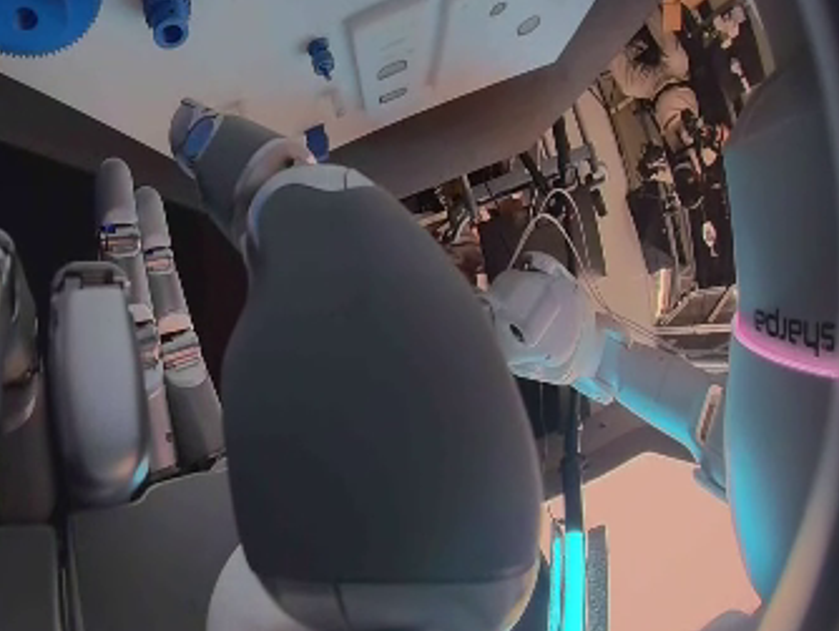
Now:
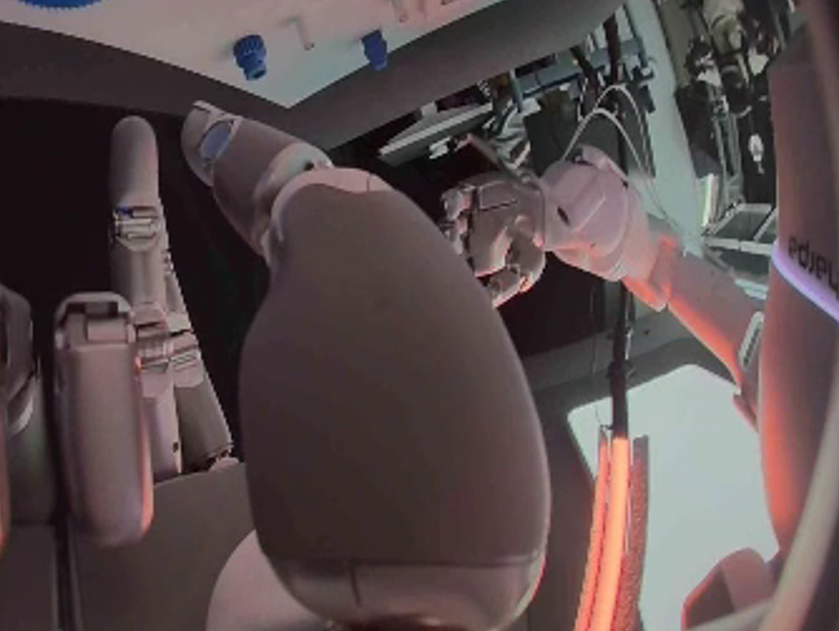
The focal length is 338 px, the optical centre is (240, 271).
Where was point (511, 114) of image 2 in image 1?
[464, 221]
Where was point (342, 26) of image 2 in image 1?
[284, 117]
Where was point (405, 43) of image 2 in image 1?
[347, 142]
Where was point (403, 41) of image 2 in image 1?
[345, 139]
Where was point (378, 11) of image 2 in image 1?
[317, 105]
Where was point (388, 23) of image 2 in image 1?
[329, 119]
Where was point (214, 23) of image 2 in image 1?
[157, 98]
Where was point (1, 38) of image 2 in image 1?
out of view
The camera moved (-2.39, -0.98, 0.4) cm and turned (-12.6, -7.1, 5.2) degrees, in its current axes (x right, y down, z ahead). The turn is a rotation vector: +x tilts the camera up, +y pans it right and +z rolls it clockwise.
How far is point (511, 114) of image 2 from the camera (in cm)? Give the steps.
Same point in image 1: (464, 221)
Lens distortion: too large to triangulate
Depth by eye ≈ 104.2 cm
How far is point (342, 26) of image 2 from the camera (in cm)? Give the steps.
Same point in image 1: (284, 117)
Lens distortion: too large to triangulate
Depth by eye ≈ 22.7 cm
